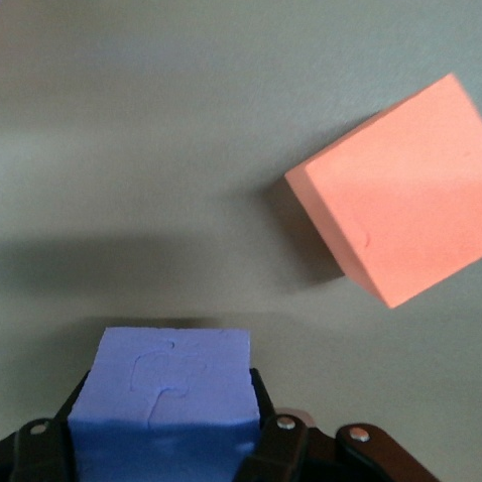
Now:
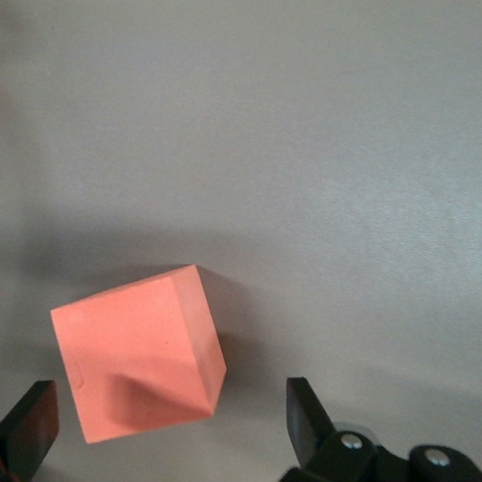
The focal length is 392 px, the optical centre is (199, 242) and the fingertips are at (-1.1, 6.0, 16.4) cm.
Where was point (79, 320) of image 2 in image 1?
[345, 165]
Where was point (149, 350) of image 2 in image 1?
[446, 171]
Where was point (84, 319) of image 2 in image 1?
[351, 161]
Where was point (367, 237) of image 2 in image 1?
out of view
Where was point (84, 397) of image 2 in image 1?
[374, 256]
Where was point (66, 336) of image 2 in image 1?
[333, 190]
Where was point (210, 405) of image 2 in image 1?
out of view
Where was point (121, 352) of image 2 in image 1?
[409, 184]
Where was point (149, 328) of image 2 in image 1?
[439, 144]
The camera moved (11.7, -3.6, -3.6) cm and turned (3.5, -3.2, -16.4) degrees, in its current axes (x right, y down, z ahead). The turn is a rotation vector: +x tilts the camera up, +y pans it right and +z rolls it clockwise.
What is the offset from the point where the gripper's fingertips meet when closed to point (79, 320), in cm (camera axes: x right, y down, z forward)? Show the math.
In image 1: (345, 165)
Lens distortion: small
With the camera's turn undone = (345, 165) rotated by (-3.5, 3.2, 16.4) degrees = (382, 236)
Parallax in x = 382 - 79 = 303 px
Pixels from centre = 382 - 199 = 183 px
Depth = (focal length * move right - pixels from centre * move ahead) / parallax = (392 * 11.7 - 183 * (-3.6)) / 303 = (4586.4 - (-658.8)) / 303 = 5245.2 / 303 = 17.3 cm
Right of the camera = (x - centre x) * depth / focal length = (79 - 199) * 17.3 / 392 = -5.3 cm
Down from the camera = (y - centre y) * depth / focal length = (320 - 242) * 17.3 / 392 = 3.4 cm
Offset = (right, down, depth) - fingertips = (-5.3, 3.4, 17.3) - (-1.1, 6.0, 16.4) = (-4.2, -2.6, 0.9) cm
Would closing now pinch that exact spot? no
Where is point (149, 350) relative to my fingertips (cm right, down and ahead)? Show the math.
In image 1: (446, 171)
Lens distortion: small
With the camera's turn undone = (446, 171) rotated by (-3.5, 3.2, 16.4) degrees = (484, 271)
Parallax in x = 484 - 149 = 335 px
Pixels from centre = 484 - 199 = 285 px
Depth = (focal length * move right - pixels from centre * move ahead) / parallax = (392 * 11.7 - 285 * (-3.6)) / 335 = (4586.4 - (-1026)) / 335 = 5612.4 / 335 = 16.8 cm
Right of the camera = (x - centre x) * depth / focal length = (149 - 199) * 16.8 / 392 = -2.1 cm
Down from the camera = (y - centre y) * depth / focal length = (350 - 242) * 16.8 / 392 = 4.6 cm
Offset = (right, down, depth) - fingertips = (-2.1, 4.6, 16.8) - (-1.1, 6.0, 16.4) = (-1.0, -1.4, 0.4) cm
Would closing now pinch that exact spot? maybe
